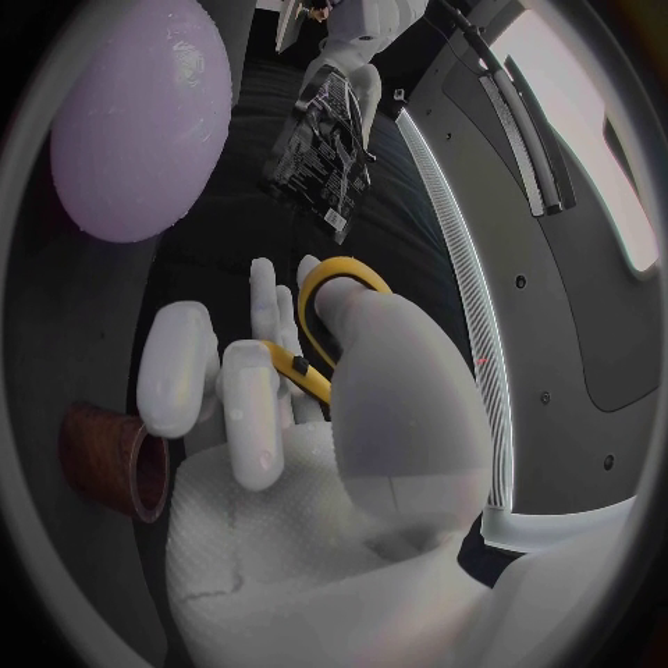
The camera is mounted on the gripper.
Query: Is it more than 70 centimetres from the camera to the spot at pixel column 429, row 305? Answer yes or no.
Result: yes
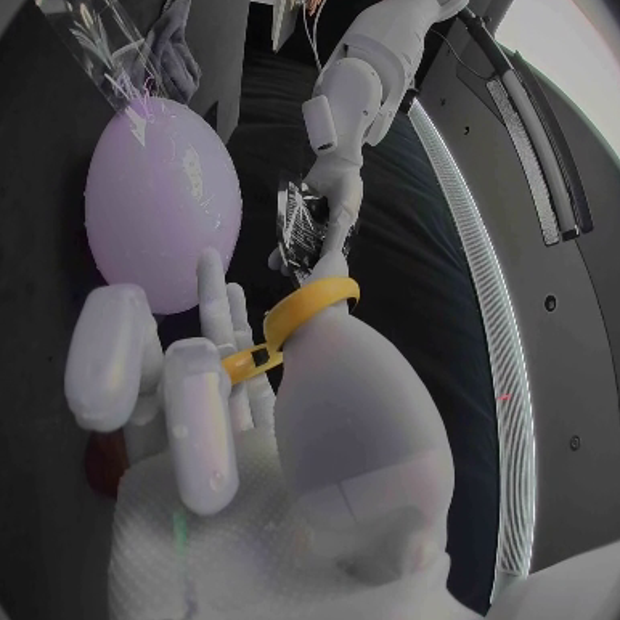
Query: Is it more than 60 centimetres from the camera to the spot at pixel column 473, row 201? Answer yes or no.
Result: yes
